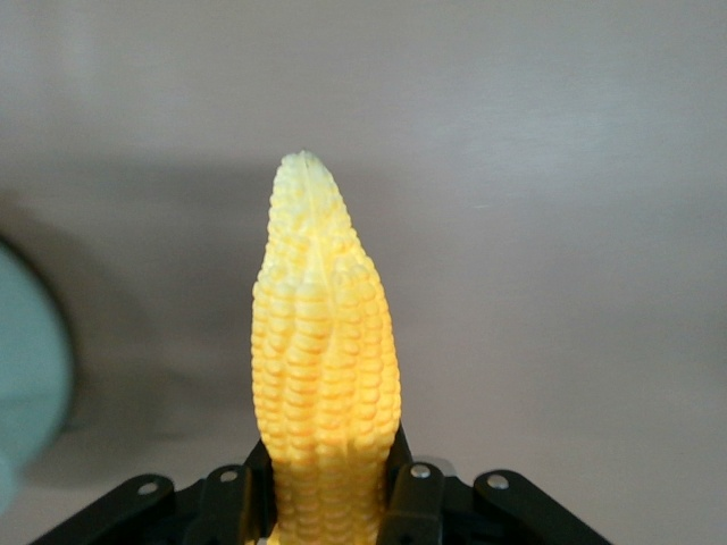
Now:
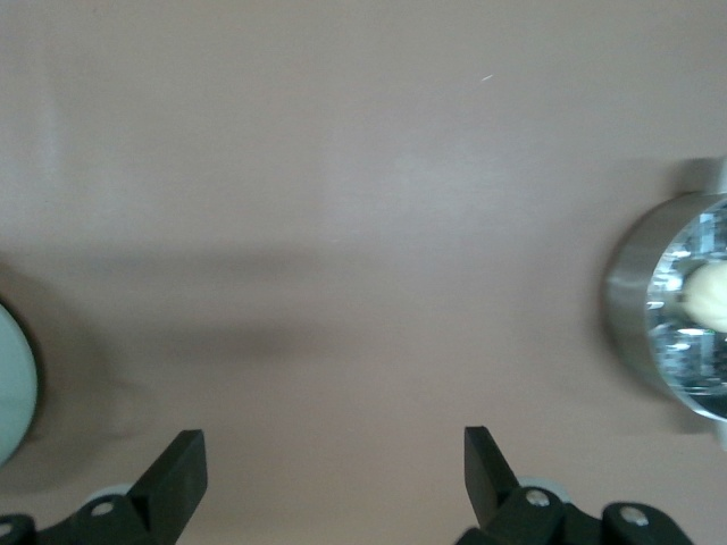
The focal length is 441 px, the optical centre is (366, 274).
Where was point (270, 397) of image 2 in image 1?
hidden
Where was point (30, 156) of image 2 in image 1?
[45, 49]
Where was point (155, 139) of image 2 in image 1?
[226, 30]
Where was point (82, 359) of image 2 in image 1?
[124, 339]
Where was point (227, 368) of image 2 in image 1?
hidden
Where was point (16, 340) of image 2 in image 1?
[38, 315]
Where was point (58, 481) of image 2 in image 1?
[100, 480]
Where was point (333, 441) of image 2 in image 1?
hidden
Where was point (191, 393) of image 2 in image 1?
hidden
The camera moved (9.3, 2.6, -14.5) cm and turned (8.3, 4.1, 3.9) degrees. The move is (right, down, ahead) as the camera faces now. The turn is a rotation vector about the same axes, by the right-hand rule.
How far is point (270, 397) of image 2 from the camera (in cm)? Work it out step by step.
Same point in image 1: hidden, so can't triangulate
Depth ≈ 49.3 cm
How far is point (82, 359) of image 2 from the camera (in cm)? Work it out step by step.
Same point in image 1: (124, 339)
Lens distortion: small
Without the rotation = (124, 339) rotated by (-8.3, -4.1, -3.9) degrees = (79, 430)
Parallax in y = 430 - 359 = 71 px
Pixels from centre = 430 - 274 = 156 px
Depth = (focal length × move down - pixels from centre × move ahead) / parallax = (441 × 2.6 - 156 × (-14.5)) / 71 = (1146.6 - (-2262)) / 71 = 3408.6 / 71 = 48.0 cm
